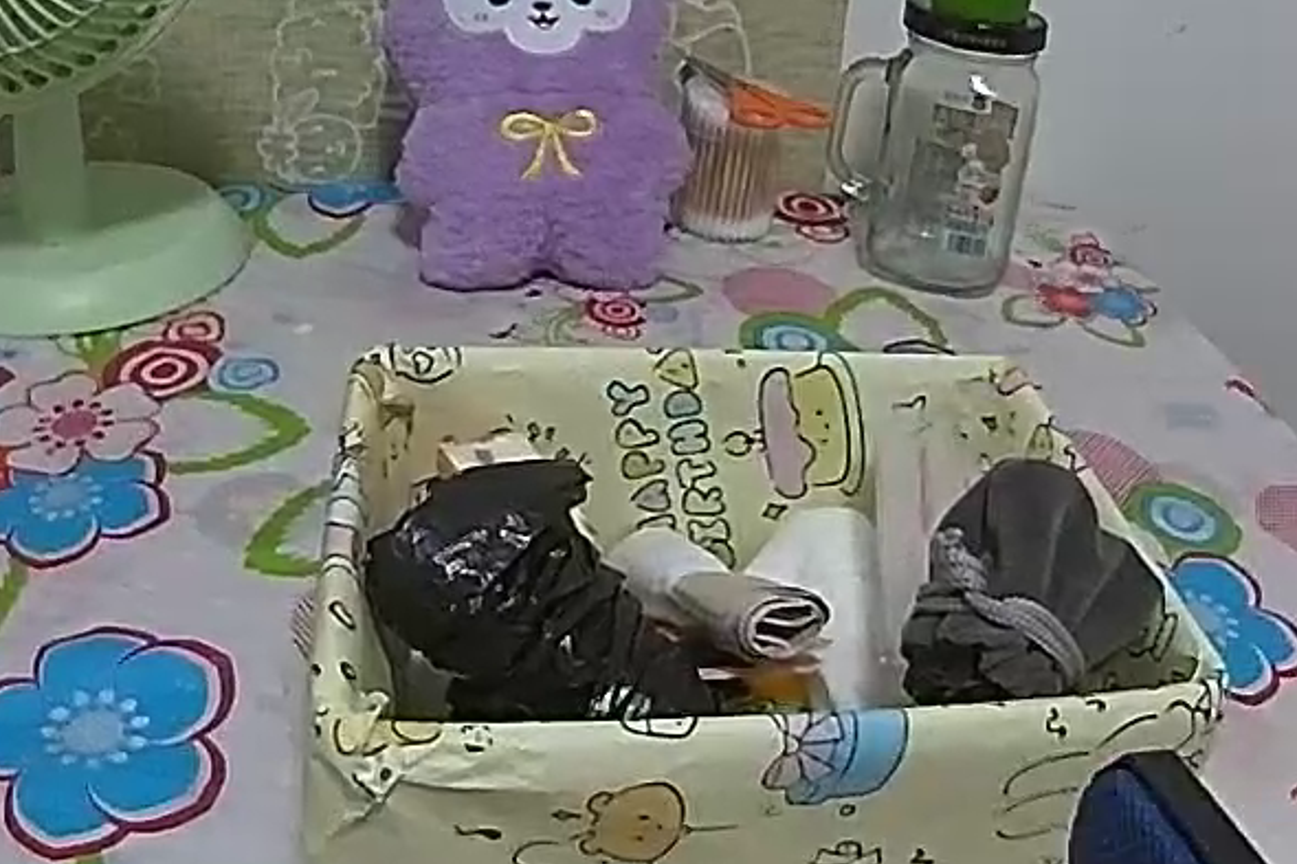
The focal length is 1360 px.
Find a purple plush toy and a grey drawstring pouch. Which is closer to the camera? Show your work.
Purple plush toy: pixel (539, 106), depth ≈ 62.1 cm
Grey drawstring pouch: pixel (1029, 579), depth ≈ 27.5 cm
Comparison: 27.5 < 62.1
Closer to the camera: grey drawstring pouch
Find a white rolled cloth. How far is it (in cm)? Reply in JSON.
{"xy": [777, 601], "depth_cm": 30.5}
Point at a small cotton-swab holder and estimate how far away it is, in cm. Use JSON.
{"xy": [733, 161], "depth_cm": 68.7}
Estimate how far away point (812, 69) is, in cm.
75.3
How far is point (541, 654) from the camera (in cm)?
29.6
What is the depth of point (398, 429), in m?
0.373
